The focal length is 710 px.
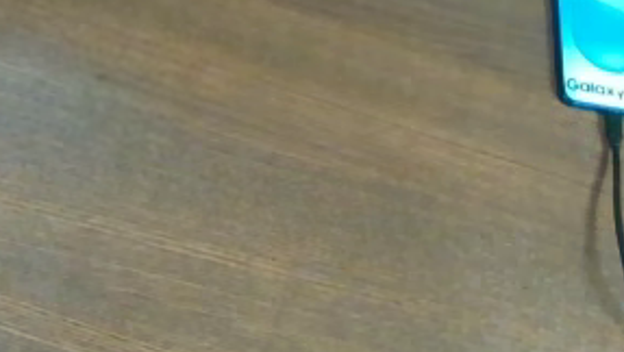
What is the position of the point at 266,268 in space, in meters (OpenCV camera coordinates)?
(-0.024, 0.049, 0.379)

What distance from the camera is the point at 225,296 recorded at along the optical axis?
37.1 centimetres

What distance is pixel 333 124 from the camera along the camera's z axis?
416 mm

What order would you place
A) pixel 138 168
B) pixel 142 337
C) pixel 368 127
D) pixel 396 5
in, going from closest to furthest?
pixel 142 337, pixel 138 168, pixel 368 127, pixel 396 5

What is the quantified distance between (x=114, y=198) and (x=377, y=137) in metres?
0.152

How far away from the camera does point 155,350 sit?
355 millimetres

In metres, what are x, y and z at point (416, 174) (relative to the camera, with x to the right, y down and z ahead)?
(0.062, -0.001, 0.415)

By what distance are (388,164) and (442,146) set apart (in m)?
0.038

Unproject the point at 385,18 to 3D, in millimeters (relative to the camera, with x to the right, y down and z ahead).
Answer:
(48, -102, 448)

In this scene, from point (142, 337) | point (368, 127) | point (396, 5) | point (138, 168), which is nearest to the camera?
point (142, 337)

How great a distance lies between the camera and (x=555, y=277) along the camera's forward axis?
410mm

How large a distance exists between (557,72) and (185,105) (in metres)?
0.243

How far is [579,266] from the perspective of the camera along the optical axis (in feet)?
1.363

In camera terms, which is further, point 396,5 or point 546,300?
point 396,5

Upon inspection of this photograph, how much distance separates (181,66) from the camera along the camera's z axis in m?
0.409

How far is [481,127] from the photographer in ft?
1.426

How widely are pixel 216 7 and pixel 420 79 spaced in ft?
0.437

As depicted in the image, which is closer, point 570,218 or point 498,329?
point 498,329

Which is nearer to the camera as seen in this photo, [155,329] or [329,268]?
[155,329]

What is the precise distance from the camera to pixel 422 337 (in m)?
0.383

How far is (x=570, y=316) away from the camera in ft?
1.324

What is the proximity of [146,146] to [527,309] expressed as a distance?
231 mm

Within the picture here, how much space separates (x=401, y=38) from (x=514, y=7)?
0.090m
